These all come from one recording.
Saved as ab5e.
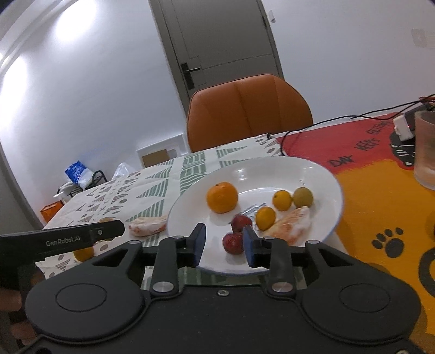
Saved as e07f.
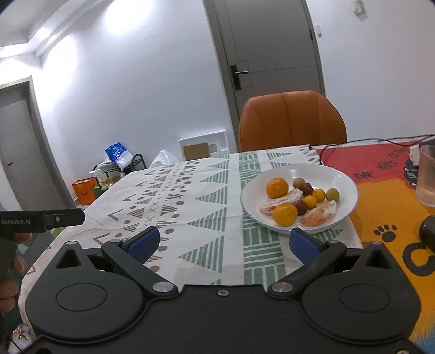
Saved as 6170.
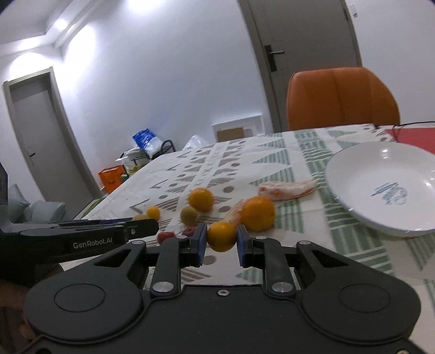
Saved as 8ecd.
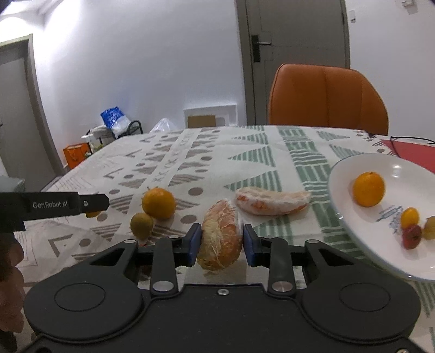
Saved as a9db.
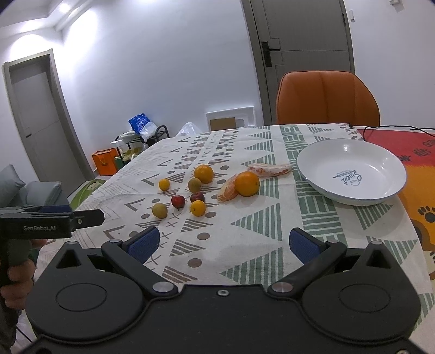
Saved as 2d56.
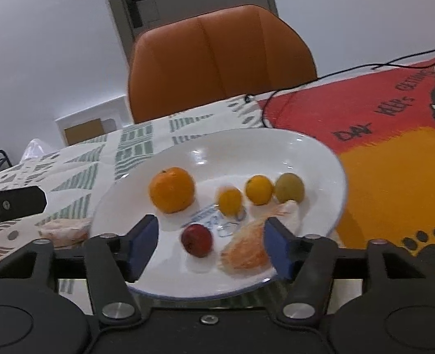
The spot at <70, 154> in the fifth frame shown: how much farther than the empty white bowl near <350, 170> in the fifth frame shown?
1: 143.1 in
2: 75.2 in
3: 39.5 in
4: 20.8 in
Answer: 2
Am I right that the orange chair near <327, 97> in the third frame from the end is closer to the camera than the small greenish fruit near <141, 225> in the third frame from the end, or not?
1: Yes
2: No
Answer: 2
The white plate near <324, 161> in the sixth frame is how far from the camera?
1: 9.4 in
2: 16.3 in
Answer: 1
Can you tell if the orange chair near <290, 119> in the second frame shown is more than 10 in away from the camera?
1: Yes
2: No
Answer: 1
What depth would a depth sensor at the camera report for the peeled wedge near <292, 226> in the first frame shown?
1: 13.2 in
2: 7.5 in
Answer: 2
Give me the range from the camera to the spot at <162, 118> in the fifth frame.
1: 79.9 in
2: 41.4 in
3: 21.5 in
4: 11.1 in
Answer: 1
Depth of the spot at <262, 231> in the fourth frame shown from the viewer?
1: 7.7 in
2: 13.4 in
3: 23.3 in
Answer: 1
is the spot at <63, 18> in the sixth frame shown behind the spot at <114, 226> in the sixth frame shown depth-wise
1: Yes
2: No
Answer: 1
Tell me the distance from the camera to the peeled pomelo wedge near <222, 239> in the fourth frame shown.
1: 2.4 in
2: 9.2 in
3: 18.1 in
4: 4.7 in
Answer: 4
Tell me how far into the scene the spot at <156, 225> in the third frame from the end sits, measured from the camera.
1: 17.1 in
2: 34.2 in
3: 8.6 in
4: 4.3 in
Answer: 3
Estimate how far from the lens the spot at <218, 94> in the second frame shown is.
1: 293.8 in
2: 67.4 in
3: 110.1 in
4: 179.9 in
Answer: 2
